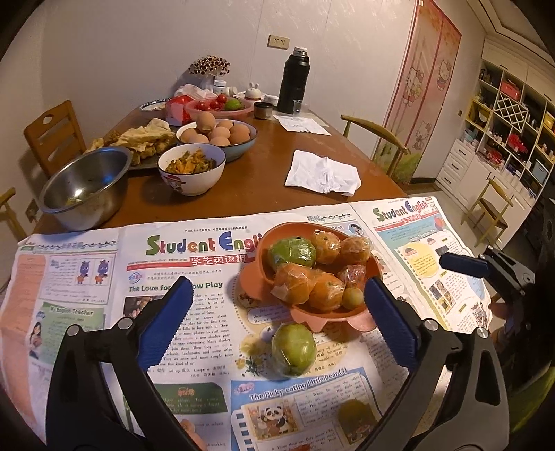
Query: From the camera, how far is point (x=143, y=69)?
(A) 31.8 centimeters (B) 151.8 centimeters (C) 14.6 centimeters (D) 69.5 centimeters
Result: D
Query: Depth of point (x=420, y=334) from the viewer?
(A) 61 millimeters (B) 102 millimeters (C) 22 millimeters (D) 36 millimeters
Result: A
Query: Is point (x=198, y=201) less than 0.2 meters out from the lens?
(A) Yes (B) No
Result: B
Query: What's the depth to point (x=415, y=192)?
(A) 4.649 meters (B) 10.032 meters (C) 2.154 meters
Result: C
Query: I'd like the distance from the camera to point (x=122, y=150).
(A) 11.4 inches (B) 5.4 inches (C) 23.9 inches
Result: A
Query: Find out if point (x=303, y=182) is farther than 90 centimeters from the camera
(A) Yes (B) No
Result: B
